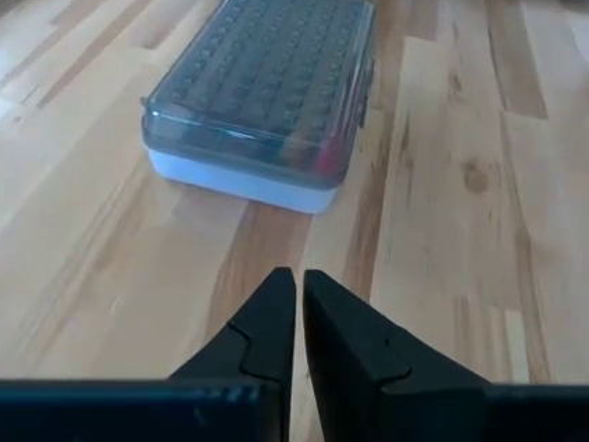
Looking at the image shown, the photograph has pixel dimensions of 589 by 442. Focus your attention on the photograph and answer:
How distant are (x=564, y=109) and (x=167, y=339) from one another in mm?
399

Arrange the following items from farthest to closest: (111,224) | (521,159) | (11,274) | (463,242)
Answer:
1. (521,159)
2. (463,242)
3. (111,224)
4. (11,274)

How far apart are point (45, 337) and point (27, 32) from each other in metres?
0.320

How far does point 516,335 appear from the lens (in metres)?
0.261

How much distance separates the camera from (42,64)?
0.371 m

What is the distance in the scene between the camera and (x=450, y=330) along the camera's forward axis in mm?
257

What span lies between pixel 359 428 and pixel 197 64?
26.9 cm

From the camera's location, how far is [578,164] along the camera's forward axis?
36.9cm

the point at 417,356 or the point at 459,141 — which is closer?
the point at 417,356

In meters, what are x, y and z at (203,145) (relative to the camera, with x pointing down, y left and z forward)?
(-0.046, 0.055, 0.268)

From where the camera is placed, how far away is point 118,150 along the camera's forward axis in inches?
12.39

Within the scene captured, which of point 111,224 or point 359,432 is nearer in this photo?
point 359,432

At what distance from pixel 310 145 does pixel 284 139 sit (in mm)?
15

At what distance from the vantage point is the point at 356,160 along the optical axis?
0.340 metres

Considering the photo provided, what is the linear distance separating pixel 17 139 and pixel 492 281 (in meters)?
0.335

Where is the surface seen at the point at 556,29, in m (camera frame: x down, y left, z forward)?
(-0.220, -0.300, 0.532)

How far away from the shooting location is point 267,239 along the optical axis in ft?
0.925

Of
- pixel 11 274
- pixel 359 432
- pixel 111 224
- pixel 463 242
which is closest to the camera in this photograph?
pixel 359 432

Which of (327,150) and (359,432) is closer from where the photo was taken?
(359,432)

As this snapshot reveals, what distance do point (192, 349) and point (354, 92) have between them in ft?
0.612

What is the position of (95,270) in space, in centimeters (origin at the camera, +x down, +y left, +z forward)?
(2.8, 11.5, 25.1)

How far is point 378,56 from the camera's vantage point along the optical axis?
0.443 m

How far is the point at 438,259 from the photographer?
11.39 inches
